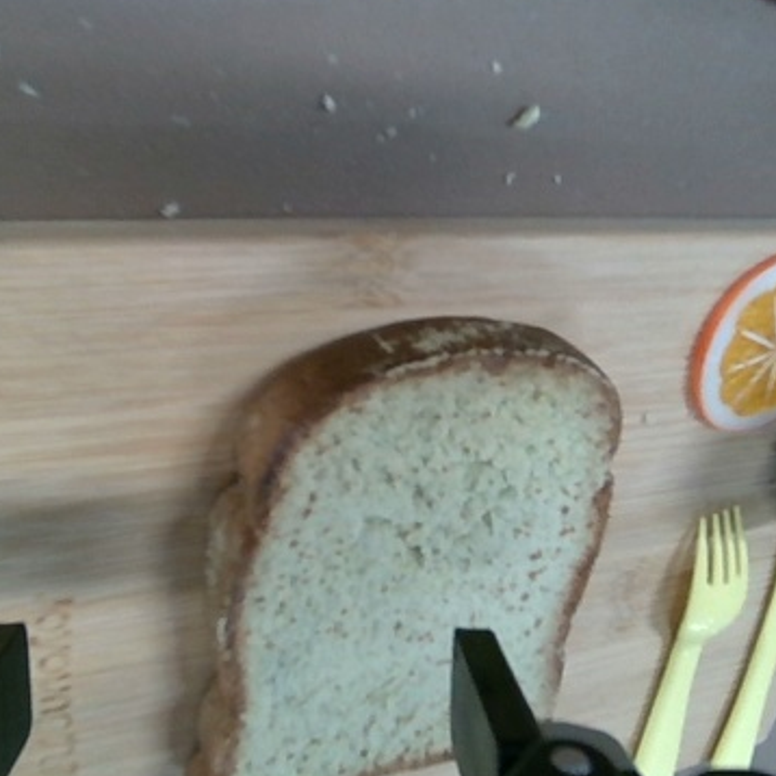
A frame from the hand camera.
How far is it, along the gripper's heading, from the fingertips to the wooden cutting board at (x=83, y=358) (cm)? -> 1.7 cm along the approach axis.
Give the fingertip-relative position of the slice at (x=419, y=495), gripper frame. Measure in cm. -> Go 4.0 cm right, 2.0 cm up and 4.4 cm forward.
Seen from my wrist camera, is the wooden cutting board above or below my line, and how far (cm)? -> Around 5.7 cm up, I think.
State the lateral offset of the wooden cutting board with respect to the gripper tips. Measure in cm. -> 3.4 cm left, approximately.
